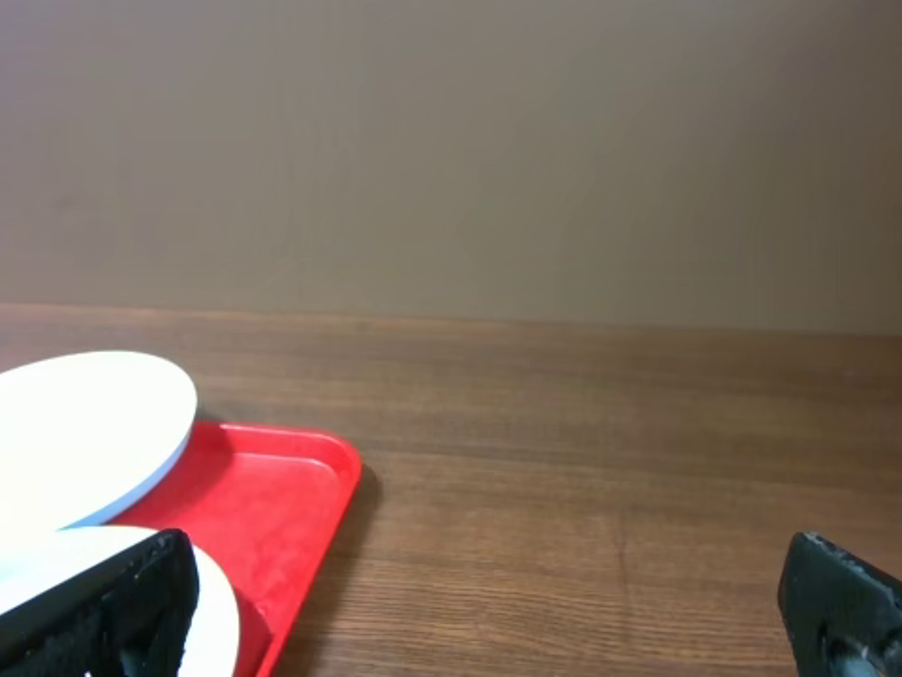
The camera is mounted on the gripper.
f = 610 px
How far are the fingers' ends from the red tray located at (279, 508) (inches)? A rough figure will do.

12

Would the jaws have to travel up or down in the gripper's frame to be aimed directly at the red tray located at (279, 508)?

down

